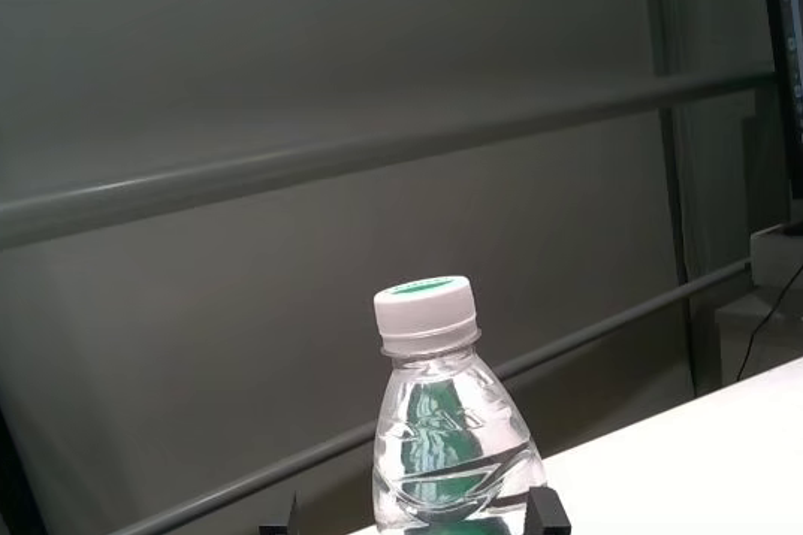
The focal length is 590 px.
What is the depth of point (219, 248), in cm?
77.6
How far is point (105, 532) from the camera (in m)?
0.765
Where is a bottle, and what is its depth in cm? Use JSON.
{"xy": [456, 465], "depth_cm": 18.0}
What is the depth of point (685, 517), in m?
0.393
